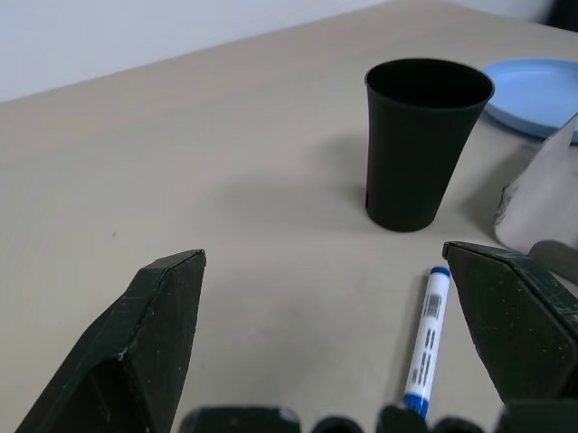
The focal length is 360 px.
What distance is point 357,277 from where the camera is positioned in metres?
0.235

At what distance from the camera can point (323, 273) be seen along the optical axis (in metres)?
0.238

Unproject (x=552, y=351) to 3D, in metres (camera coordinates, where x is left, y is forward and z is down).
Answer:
(-0.047, 0.063, 0.024)

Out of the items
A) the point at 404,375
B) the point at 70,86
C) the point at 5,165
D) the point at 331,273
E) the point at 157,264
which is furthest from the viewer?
the point at 70,86

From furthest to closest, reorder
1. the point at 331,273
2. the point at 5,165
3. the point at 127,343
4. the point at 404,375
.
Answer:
the point at 5,165 > the point at 331,273 > the point at 404,375 > the point at 127,343

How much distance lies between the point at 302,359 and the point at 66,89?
445mm

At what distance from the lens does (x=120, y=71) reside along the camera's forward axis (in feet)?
1.552

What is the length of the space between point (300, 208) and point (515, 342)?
214mm

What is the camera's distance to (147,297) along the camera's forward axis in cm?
6.9

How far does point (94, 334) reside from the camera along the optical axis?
62mm

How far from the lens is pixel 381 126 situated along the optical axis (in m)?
0.208

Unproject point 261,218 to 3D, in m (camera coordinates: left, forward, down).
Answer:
(0.021, 0.273, 0.002)

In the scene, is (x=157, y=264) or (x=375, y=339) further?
(x=375, y=339)

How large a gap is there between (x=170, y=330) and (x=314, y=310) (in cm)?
15.2

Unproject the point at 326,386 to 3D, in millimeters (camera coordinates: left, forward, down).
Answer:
(-19, 183, 88)

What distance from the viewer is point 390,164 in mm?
220

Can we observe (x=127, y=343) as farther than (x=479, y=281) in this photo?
No

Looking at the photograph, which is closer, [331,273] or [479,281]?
[479,281]

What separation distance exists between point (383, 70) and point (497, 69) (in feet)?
1.011

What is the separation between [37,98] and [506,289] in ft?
1.699

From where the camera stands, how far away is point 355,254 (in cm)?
24.8

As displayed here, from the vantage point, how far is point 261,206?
28.2 centimetres

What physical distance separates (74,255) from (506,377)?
263 millimetres
